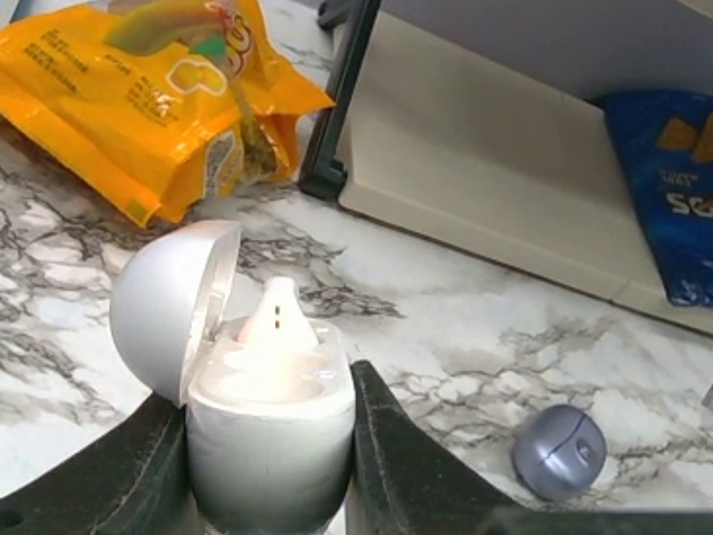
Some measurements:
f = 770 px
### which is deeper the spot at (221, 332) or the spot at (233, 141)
the spot at (233, 141)

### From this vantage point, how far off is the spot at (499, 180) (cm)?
58.2 cm

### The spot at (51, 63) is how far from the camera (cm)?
38.4 cm

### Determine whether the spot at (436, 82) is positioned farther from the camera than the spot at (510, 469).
yes

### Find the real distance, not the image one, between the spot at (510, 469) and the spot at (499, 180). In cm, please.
23.1 cm

